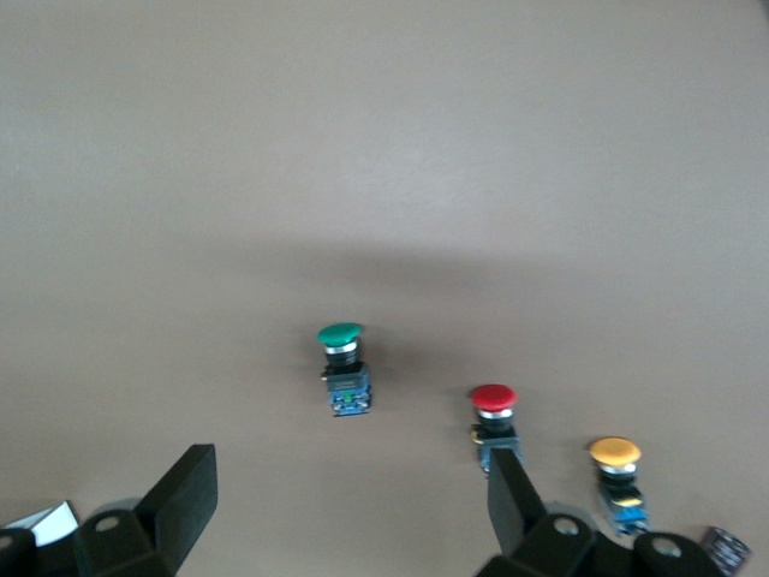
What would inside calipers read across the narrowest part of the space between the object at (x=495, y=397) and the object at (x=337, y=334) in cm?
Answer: 11.6
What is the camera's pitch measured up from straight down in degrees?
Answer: 10
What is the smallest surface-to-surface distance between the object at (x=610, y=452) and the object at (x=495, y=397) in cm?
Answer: 8.7
